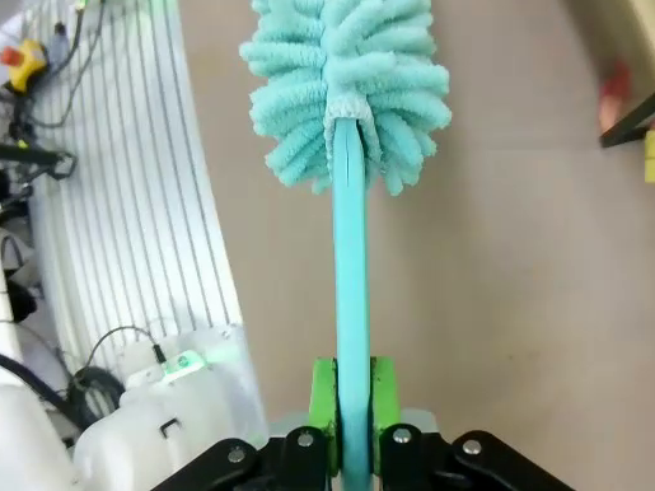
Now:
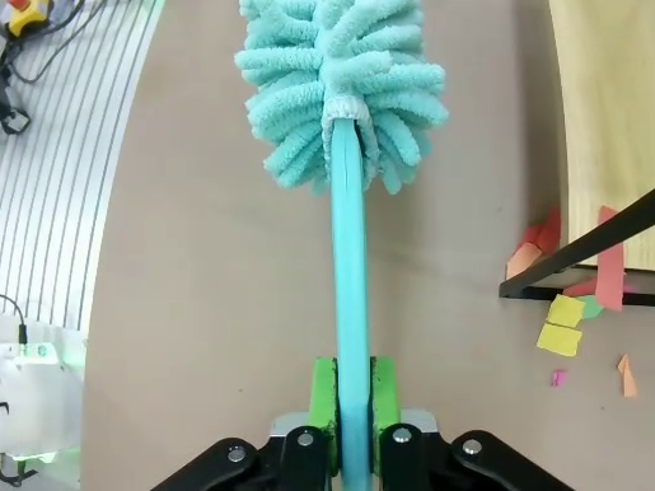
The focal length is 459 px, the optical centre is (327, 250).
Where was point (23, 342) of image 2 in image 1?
[163, 361]
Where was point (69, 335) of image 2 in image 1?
[203, 335]
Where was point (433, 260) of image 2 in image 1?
[535, 134]
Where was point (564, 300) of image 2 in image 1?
[654, 135]
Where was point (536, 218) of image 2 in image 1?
[605, 72]
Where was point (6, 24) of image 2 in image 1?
[8, 85]
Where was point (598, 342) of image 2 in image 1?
out of view
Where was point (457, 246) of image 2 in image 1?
[550, 115]
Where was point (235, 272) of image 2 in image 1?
[365, 207]
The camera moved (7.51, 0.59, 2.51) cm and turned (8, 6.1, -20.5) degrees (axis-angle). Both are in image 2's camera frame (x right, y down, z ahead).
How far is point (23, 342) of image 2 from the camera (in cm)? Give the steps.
In image 1: (163, 361)
Lens distortion: too large to triangulate
Estimated depth ≈ 54.2 cm
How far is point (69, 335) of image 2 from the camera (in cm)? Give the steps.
In image 1: (203, 335)
Lens distortion: too large to triangulate
Estimated depth ≈ 57.9 cm
